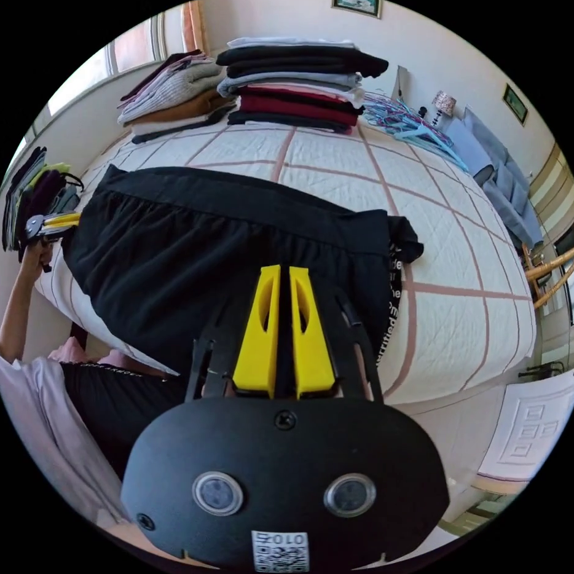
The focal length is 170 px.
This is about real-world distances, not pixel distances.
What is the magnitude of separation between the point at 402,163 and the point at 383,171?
0.12m

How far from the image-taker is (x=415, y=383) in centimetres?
16.9

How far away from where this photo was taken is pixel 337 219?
0.20 metres

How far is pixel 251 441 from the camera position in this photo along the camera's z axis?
3.8 centimetres

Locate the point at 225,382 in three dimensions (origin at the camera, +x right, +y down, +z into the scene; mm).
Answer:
(-25, 37, 59)

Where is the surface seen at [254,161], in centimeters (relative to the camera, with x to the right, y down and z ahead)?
(-6.0, -22.6, 26.1)

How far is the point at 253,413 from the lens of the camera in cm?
4.5

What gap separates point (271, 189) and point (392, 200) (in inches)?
7.96

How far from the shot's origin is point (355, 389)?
56 mm

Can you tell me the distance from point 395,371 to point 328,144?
45.3cm

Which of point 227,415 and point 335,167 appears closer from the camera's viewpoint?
point 227,415

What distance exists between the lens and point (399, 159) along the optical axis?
1.040ft

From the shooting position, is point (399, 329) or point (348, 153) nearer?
point (399, 329)

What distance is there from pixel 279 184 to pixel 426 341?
0.928ft

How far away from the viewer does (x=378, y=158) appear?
30.3 cm

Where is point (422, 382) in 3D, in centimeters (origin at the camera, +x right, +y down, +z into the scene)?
(18.7, 13.0, 16.9)

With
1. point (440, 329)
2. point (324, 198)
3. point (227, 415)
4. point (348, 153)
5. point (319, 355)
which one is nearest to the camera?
point (227, 415)

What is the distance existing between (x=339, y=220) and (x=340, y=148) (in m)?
0.26

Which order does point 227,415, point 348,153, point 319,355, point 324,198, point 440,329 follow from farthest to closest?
point 348,153 → point 324,198 → point 440,329 → point 319,355 → point 227,415

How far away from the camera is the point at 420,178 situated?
0.29 metres

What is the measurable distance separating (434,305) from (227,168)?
1.270ft

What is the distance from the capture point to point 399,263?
0.585 feet

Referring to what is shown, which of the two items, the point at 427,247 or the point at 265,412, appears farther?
the point at 427,247
